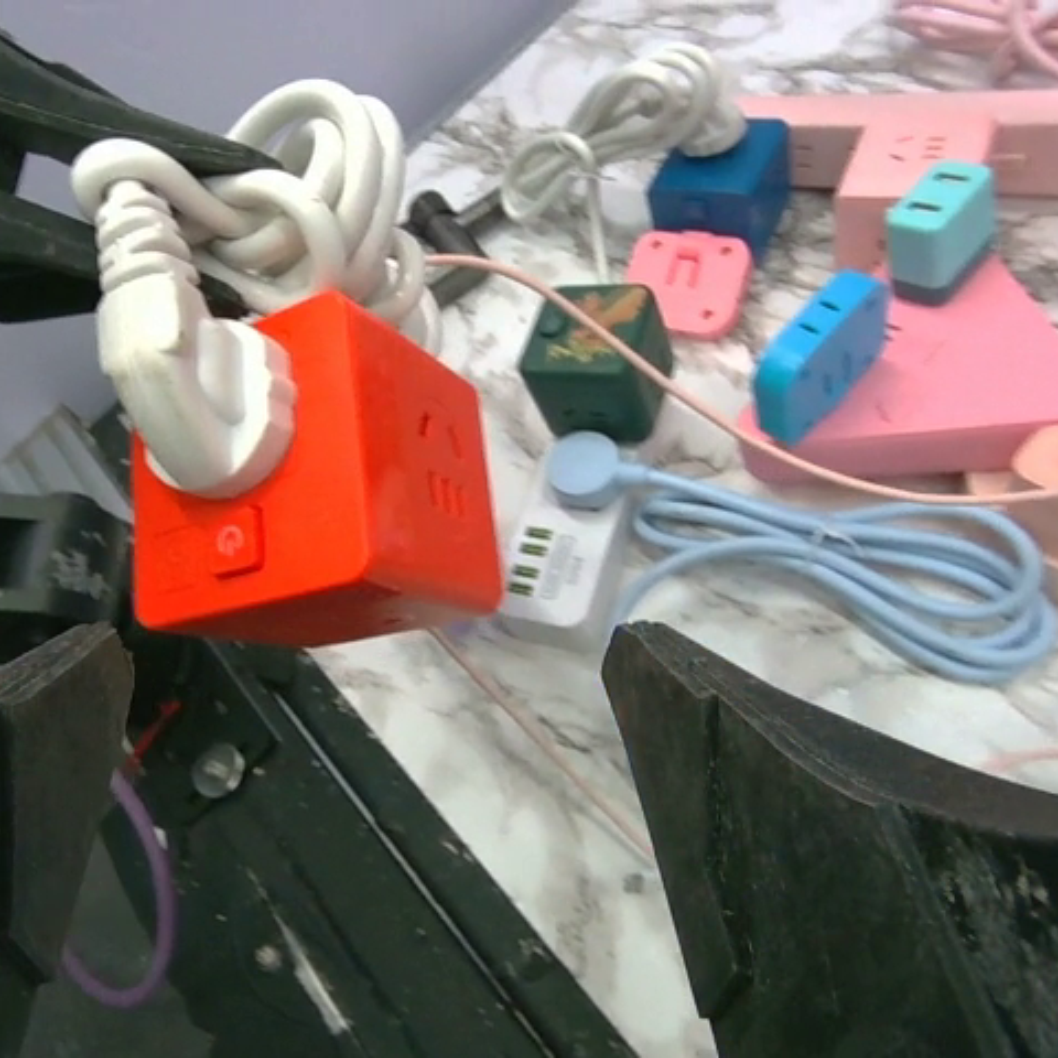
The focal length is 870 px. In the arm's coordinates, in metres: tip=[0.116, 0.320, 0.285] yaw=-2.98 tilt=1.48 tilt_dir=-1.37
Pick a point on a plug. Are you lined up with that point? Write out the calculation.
Plug: at (583, 386)
Going straight down, the gripper lands at: (651, 923)
Offset right in the picture ~ 0.019 m (measured parallel to the ground, though from here the point appears left of the landing spot)
Offset up in the picture ~ 0.216 m
Picture right, in the arm's axes = (cos(yaw), sin(yaw)) = (cos(-2.98), sin(-2.98)) = (-0.987, -0.161)
Picture up, in the arm's axes = (-sin(yaw), cos(yaw)) = (0.161, -0.987)
Move = offset right * picture right + offset up * picture up = 0.019 * (-0.987, -0.161) + 0.216 * (0.161, -0.987) = (0.016, -0.216) m
Target = tip + move = (0.116, 0.320) + (0.016, -0.216) = (0.132, 0.104) m
Distance to move = sqrt(0.016**2 + (-0.216)**2) = 0.217 m
Lined up (within 0.02 m)? 0.217 >= 0.02, so no
